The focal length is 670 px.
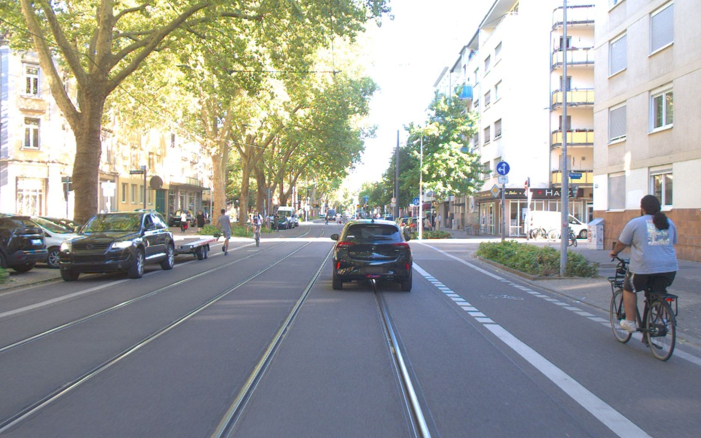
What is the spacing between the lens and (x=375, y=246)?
13.2 meters

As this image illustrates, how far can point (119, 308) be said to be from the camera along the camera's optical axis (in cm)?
1130

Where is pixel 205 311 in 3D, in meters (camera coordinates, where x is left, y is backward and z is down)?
(2.32, -10.81, 1.41)

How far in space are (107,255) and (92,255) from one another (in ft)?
1.18

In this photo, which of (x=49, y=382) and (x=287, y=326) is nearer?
(x=49, y=382)

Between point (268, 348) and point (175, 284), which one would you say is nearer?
point (268, 348)

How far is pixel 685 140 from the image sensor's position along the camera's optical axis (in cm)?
2223

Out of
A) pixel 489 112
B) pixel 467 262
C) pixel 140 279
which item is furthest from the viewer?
pixel 489 112

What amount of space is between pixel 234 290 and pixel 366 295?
2.88 meters

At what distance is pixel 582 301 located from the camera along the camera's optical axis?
13688 millimetres

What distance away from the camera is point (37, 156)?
154 feet

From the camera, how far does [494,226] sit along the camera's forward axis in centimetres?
5264

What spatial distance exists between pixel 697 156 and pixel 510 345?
53.7ft

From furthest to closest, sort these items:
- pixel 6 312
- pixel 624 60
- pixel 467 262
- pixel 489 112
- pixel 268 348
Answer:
1. pixel 489 112
2. pixel 624 60
3. pixel 467 262
4. pixel 6 312
5. pixel 268 348

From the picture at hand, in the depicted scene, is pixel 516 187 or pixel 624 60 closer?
pixel 624 60

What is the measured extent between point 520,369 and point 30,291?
11.9 meters

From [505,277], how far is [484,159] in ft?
127

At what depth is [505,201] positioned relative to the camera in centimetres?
4858

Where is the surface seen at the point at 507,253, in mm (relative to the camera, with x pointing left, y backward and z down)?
(-5479, -23233, 1133)

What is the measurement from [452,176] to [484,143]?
11155 mm

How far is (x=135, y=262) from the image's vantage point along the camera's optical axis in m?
16.9

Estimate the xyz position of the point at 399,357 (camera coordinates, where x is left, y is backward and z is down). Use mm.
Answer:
(-543, -7474, 1472)

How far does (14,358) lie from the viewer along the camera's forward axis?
7.35 m
